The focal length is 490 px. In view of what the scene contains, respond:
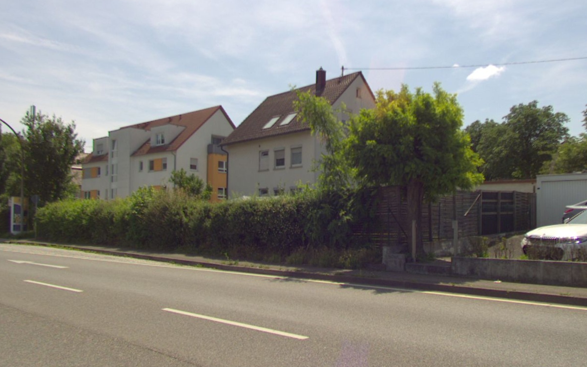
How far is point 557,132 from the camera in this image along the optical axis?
42195 millimetres

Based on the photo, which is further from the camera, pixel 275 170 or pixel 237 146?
pixel 237 146

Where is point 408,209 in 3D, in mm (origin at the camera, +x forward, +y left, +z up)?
(12201, -2900, -636)

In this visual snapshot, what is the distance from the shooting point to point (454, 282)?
31.3ft

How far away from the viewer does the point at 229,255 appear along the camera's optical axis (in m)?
16.1

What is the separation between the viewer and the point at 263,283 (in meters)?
10.6

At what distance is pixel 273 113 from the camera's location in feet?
134

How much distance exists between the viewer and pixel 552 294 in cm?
770

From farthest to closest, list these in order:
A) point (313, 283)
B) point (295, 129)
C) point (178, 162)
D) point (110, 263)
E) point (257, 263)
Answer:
point (178, 162)
point (295, 129)
point (110, 263)
point (257, 263)
point (313, 283)

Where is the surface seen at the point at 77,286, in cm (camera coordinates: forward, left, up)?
(1069, 466, -217)

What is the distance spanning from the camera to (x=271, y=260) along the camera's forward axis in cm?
1377

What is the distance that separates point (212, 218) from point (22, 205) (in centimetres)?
2815

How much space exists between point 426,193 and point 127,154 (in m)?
48.5

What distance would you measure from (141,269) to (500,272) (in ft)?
31.9

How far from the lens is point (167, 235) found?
1920 cm

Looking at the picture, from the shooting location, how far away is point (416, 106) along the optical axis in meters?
11.4

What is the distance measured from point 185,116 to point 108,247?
117 feet

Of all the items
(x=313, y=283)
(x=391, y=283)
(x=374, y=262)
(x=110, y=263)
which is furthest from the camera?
(x=110, y=263)

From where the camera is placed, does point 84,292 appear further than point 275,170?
No

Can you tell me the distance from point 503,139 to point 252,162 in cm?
2317

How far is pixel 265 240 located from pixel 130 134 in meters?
45.0

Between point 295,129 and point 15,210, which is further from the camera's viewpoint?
point 15,210

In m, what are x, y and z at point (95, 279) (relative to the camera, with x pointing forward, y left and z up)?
(12.22, 4.87, -2.30)
